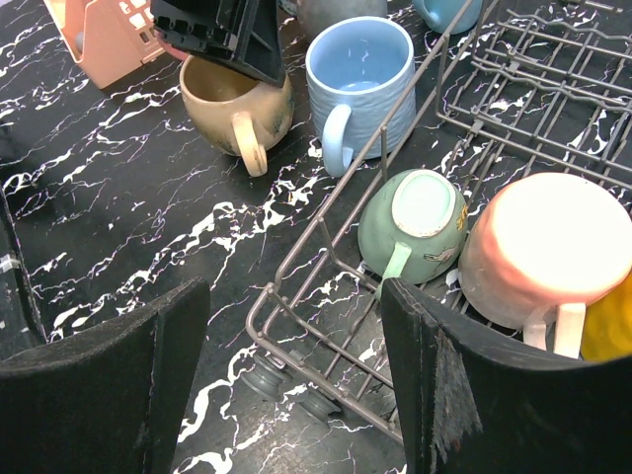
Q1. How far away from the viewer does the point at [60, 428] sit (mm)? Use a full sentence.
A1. Along the camera's viewing axis, the point at [60, 428] is 60 mm out.

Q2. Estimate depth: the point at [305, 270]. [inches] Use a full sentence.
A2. In camera coordinates, the point at [305, 270] has a depth of 13.7 in.

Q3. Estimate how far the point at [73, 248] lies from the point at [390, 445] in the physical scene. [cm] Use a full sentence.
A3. In the real scene, the point at [390, 445] and the point at [73, 248] are separated by 35.6 cm, point to point.

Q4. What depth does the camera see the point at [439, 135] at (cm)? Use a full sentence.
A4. From where the picture was taken, the point at [439, 135] is about 38.0 cm away.

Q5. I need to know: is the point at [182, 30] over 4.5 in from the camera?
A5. Yes

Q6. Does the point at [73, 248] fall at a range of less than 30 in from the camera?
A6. Yes

